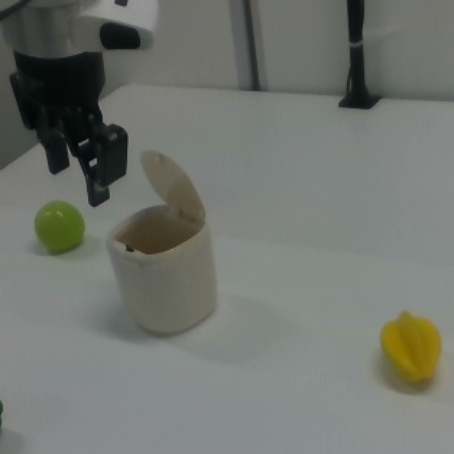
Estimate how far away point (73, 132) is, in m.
0.794
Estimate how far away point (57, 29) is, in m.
0.695
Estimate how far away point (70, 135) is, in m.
0.793
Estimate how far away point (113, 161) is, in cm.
79.1
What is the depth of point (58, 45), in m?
0.706
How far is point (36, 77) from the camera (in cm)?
73.9
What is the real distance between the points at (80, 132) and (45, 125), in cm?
5.2
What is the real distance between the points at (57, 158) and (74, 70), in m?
0.160
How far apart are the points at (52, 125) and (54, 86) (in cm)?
8.4
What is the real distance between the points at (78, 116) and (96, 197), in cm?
9.7
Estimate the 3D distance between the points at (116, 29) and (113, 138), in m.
0.101
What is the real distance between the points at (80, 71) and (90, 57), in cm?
1.5
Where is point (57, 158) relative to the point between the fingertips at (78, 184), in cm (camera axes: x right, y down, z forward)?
-2.2, -2.6, 0.3
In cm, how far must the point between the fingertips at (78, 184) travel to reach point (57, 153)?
3.7
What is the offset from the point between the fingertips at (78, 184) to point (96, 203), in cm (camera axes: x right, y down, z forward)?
2.1, 2.1, -2.6
